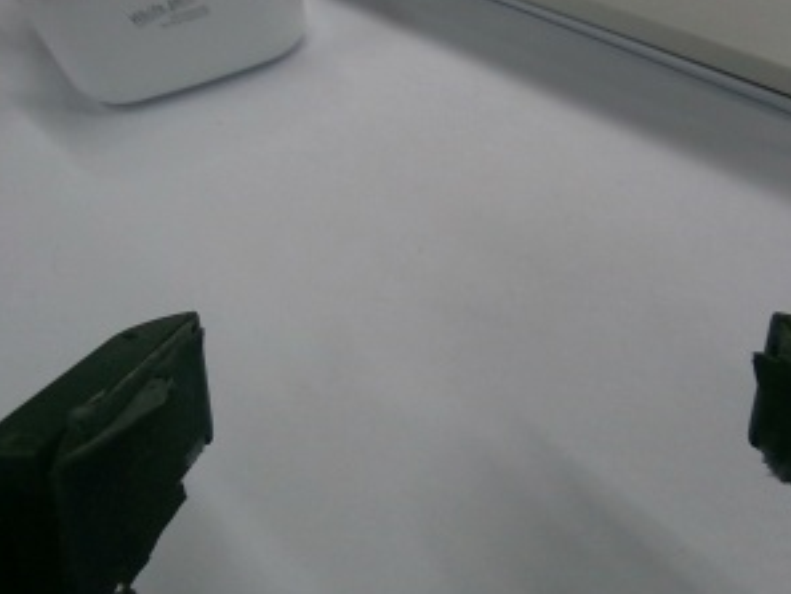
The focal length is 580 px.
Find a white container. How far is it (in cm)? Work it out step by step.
Location: (163, 27)
Endpoints: (41, 42), (299, 42)
Apparent size = 299 - 41 = 258 px
Physical size ~ 10.0 cm
Depth = focal length * physical size / apparent size = 580 * 10.0 / 258 = 22.5 cm
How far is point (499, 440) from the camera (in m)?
0.145
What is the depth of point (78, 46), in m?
0.217
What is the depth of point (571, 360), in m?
0.157
